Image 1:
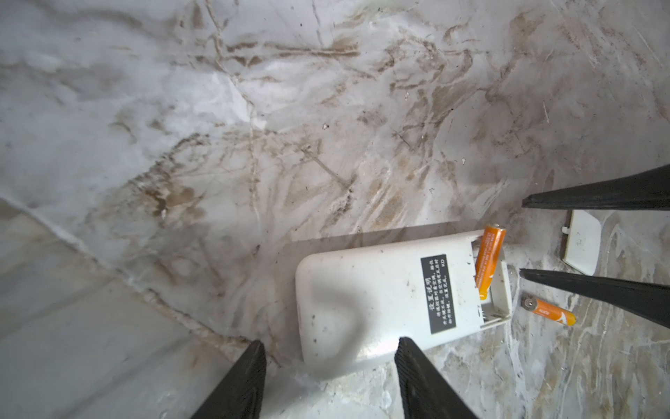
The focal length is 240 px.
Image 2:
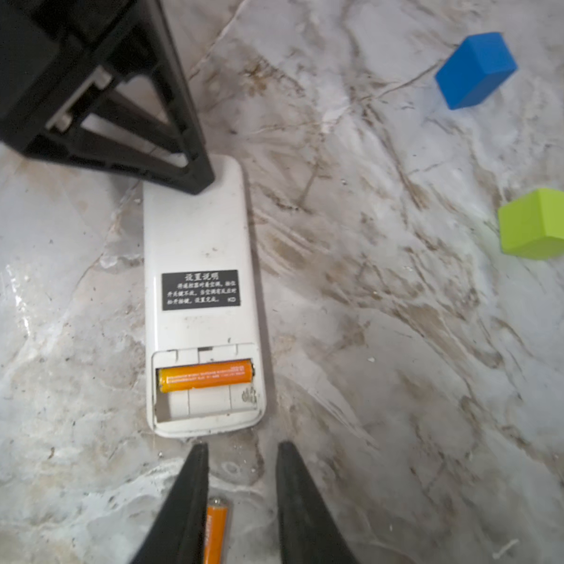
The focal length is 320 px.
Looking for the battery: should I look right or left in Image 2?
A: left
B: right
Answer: A
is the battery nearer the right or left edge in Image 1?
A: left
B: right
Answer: B
